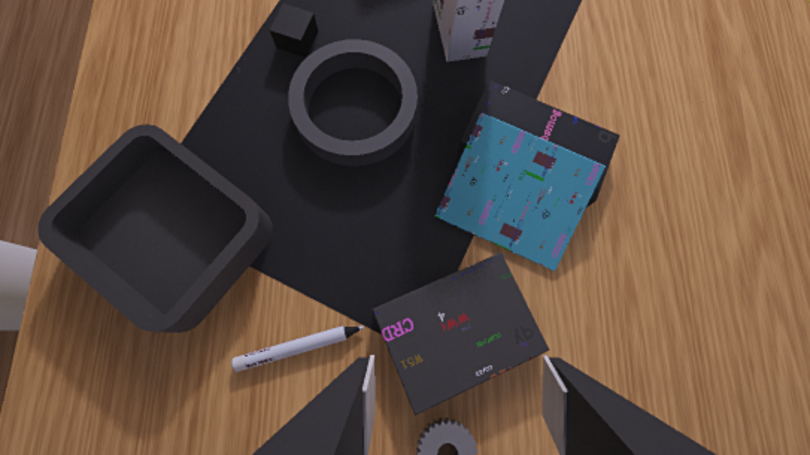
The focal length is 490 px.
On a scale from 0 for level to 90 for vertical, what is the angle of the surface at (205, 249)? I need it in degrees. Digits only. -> 0
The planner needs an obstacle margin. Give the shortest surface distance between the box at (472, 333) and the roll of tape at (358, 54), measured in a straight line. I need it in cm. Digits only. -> 10
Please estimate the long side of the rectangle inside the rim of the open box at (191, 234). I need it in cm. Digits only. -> 10
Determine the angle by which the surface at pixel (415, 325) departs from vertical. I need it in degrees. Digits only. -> 90
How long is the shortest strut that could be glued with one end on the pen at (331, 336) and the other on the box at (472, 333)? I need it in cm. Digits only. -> 1
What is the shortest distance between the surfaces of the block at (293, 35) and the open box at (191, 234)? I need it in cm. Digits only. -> 11
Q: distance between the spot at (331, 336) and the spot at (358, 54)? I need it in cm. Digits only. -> 22
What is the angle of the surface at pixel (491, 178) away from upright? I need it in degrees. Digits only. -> 68
